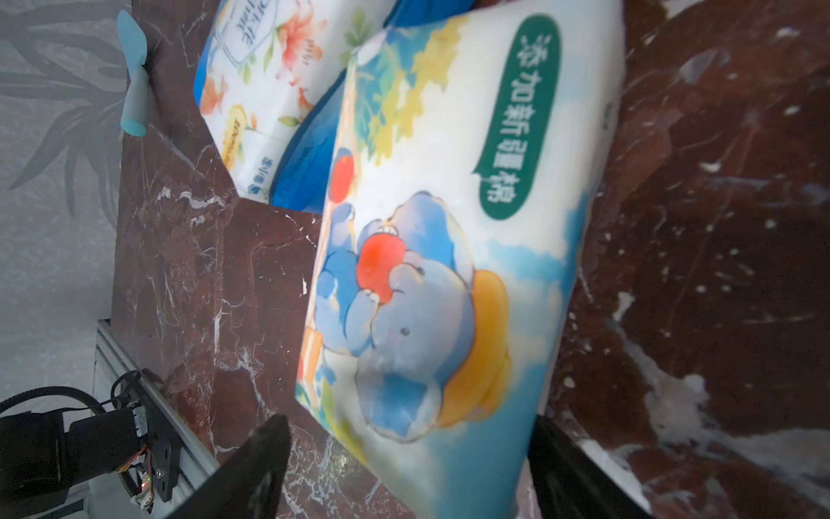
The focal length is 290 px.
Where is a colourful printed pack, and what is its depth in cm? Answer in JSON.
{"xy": [482, 98], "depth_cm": 7.7}
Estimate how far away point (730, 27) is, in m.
0.093
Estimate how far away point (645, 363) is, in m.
0.103
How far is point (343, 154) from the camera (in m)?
0.107
